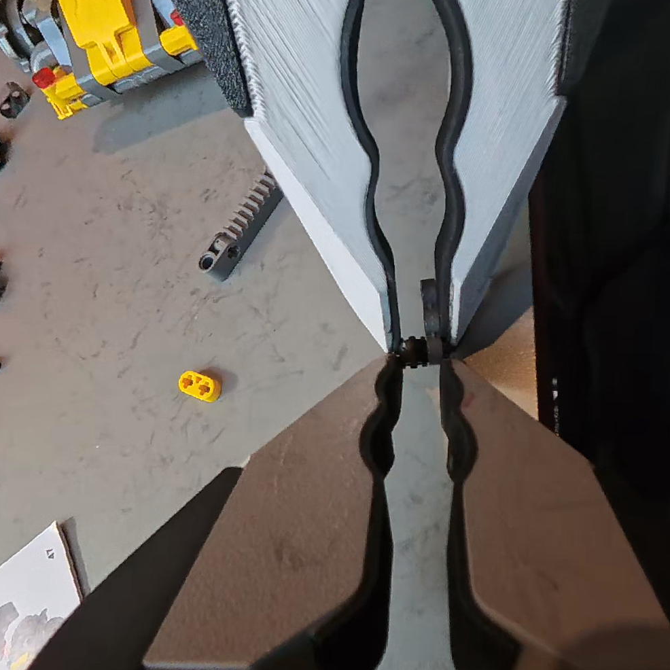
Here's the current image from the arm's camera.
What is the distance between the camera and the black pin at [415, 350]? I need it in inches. about 5.6 in
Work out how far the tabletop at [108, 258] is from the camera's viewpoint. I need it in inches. about 9.5 in
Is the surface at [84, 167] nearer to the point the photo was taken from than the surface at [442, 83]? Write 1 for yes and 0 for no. 0
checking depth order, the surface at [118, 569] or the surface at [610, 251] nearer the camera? the surface at [118, 569]
